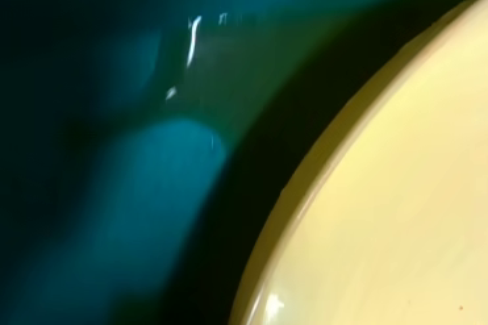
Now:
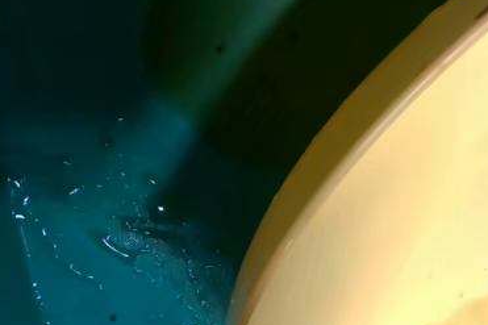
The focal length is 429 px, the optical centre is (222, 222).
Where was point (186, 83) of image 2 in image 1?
out of view
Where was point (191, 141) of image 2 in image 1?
out of view
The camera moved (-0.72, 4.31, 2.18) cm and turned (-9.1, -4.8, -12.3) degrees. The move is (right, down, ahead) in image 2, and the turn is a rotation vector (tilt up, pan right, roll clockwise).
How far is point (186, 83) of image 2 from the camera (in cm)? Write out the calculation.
Match in image 1: out of view, so can't triangulate
Depth by eye ≈ 8.6 cm
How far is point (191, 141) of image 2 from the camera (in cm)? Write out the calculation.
Match in image 1: out of view, so can't triangulate
Depth by eye ≈ 9.3 cm
